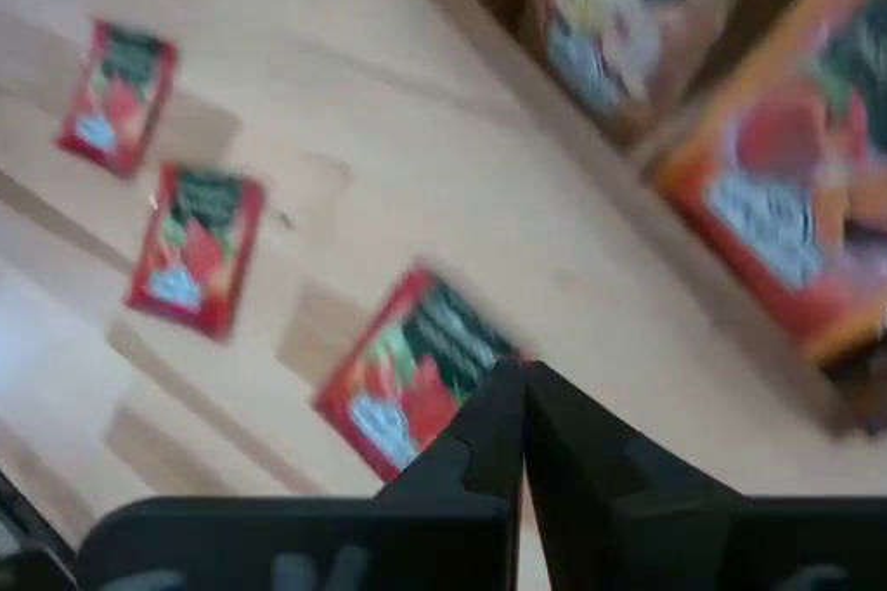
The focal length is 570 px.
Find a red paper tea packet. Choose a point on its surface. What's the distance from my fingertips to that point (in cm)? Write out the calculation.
Where the fingertips would meet: at (517, 380), depth ≈ 10.9 cm
Red paper tea packet: at (189, 276), depth ≈ 25.9 cm
Forward = object depth - fingertip depth = 25.9 - 10.9 = 15.0 cm
Right of the fingertips ≈ -13.6 cm
Down from the fingertips ≈ -2.2 cm
Total distance = √(forward² + right² + down²) = √(15.0² + (-13.6)² + (-2.2)²) = 20.4 cm
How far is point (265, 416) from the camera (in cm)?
24.0
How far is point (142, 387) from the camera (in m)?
0.27
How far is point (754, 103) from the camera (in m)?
0.14
